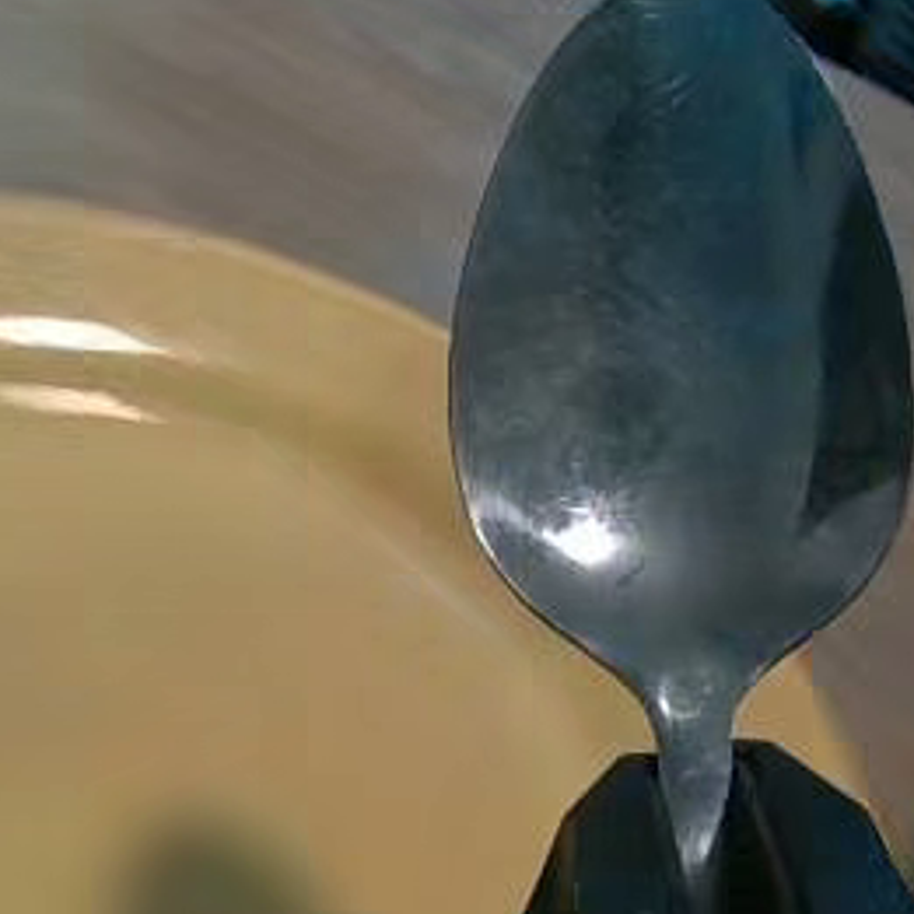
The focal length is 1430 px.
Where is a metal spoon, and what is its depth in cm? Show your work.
Location: (684, 348)
Opposite edges: (453, 437), (912, 437)
Apparent span = 912 - 453 = 459 px
Physical span ≈ 3.9 cm
Depth = focal length * physical span / apparent span = 1430 * 3.9 / 459 = 12.2 cm
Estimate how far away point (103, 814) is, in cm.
17.1
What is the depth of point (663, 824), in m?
0.098
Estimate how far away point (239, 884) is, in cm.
17.2
